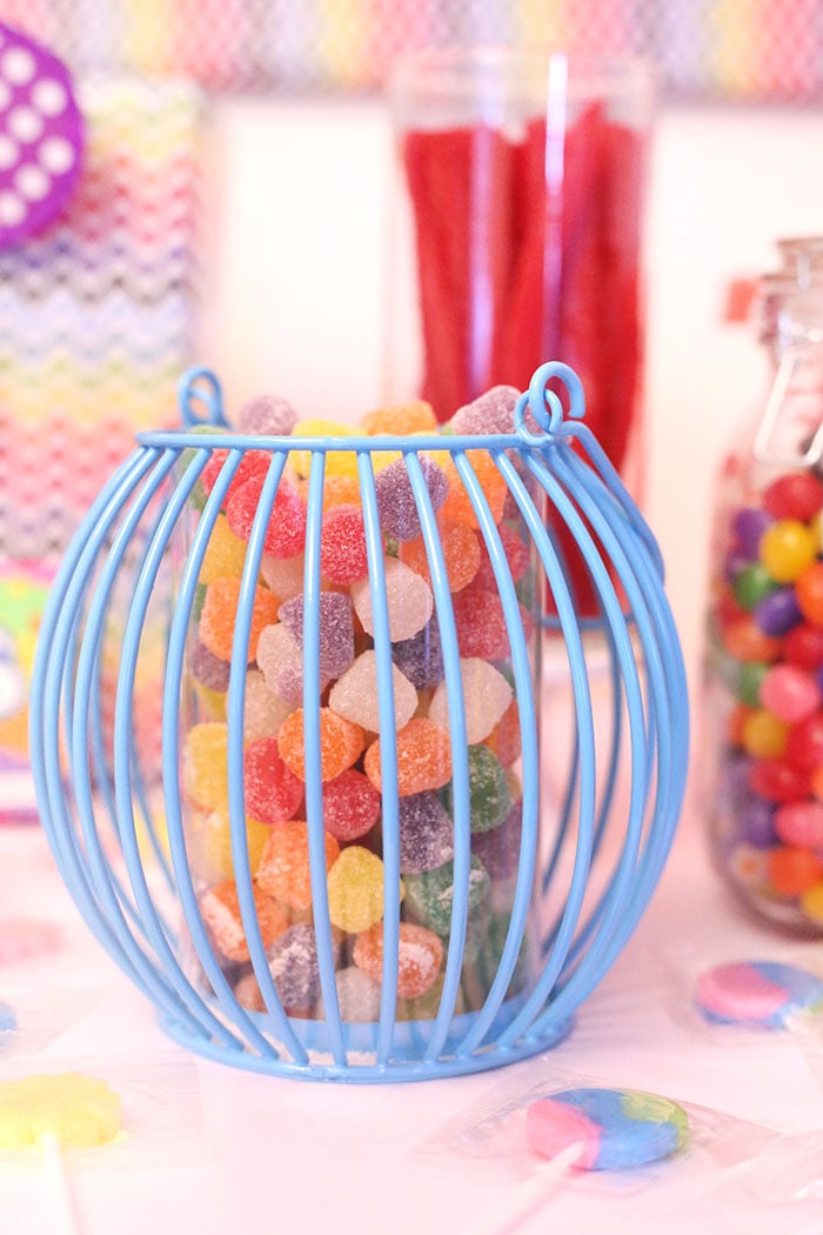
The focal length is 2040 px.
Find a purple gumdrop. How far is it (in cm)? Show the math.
Location: (327, 631)
Opposite edges: (300, 594), (350, 665)
Size in pixels = sqrt((350 - 300)^2 + (665 - 594)^2) = 87 px
Real size: about 2.0 cm
Depth = focal length * real size / size in pixels = 2040 * 2.0 / 87 = 46.9 cm
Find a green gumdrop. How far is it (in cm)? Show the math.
Location: (483, 790)
Opposite edges: (483, 746), (483, 832)
Size in pixels = 832 - 746 = 86 px
Real size: about 2.1 cm
Depth = focal length * real size / size in pixels = 2040 * 2.1 / 86 = 49.8 cm
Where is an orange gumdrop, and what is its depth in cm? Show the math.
Location: (292, 862)
Opposite edges: (282, 903), (301, 819)
Size in pixels = sqrt((301 - 282)^2 + (903 - 819)^2) = 86 px
Real size: about 2.1 cm
Depth = focal length * real size / size in pixels = 2040 * 2.1 / 86 = 49.8 cm
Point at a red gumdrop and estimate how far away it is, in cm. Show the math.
Location: (269, 783)
Opposite edges: (258, 740), (280, 821)
Size in pixels = sqrt((280 - 258)^2 + (821 - 740)^2) = 84 px
Real size: about 2.0 cm
Depth = focal length * real size / size in pixels = 2040 * 2.0 / 84 = 48.6 cm
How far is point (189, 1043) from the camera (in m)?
0.517
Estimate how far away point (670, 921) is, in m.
0.624
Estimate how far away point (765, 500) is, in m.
0.597
